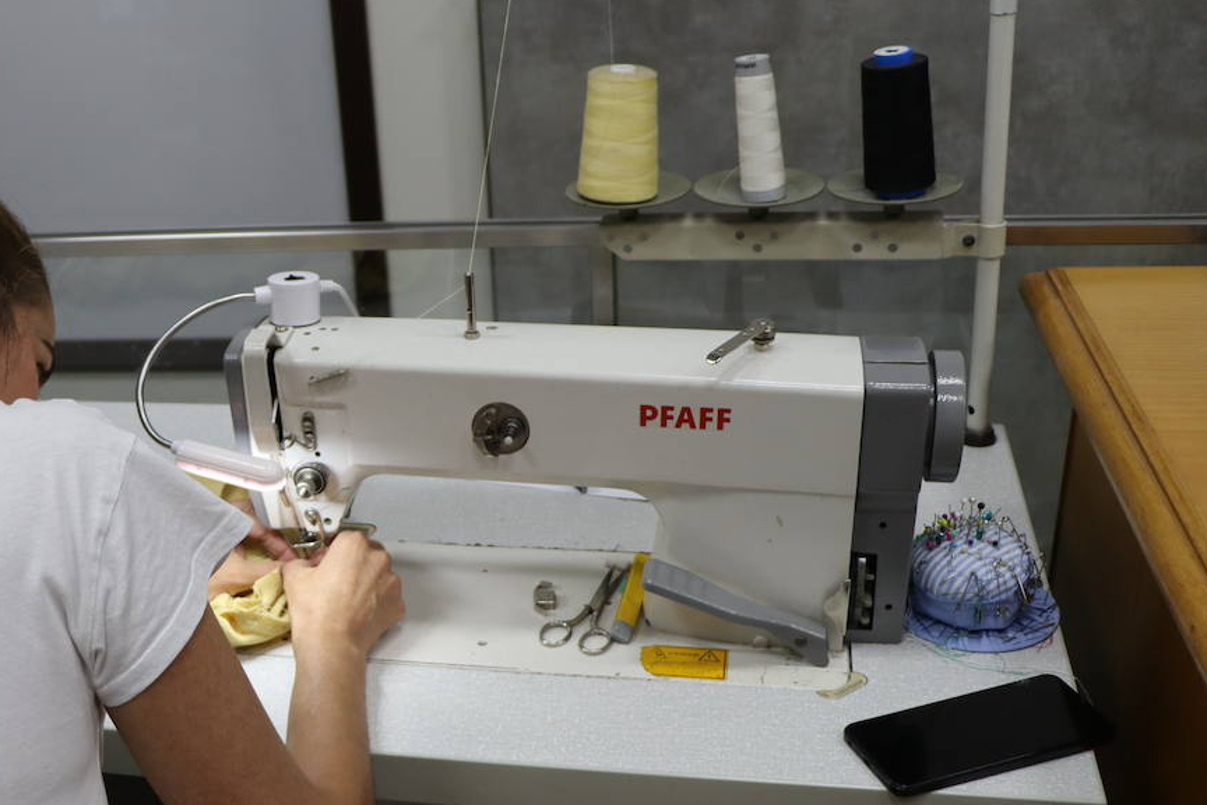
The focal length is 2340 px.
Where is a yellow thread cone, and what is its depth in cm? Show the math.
Location: (620, 134)
Edges: (616, 201), (623, 66)
Span in the image = √((623 - 616)² + (201 - 66)²) = 135 px
Physical span ≈ 11.4 cm
Depth = focal length · physical span / span in the image = 2340 · 11.4 / 135 = 197.6 cm
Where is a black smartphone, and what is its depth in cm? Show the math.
Location: (978, 734)
Edges: (857, 753), (1100, 713)
Span in the image = √((1100 - 857)² + (753 - 713)²) = 246 px
Physical span ≈ 17.0 cm
Depth = focal length · physical span / span in the image = 2340 · 17.0 / 246 = 161.7 cm
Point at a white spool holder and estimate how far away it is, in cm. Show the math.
Location: (660, 194)
Edges: (570, 201), (693, 186)
Span in the image = √((693 - 570)² + (201 - 186)²) = 124 px
Physical span ≈ 10.6 cm
Depth = focal length · physical span / span in the image = 2340 · 10.6 / 124 = 200.0 cm
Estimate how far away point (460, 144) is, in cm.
293.3
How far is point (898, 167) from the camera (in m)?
1.88
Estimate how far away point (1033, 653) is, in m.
1.70
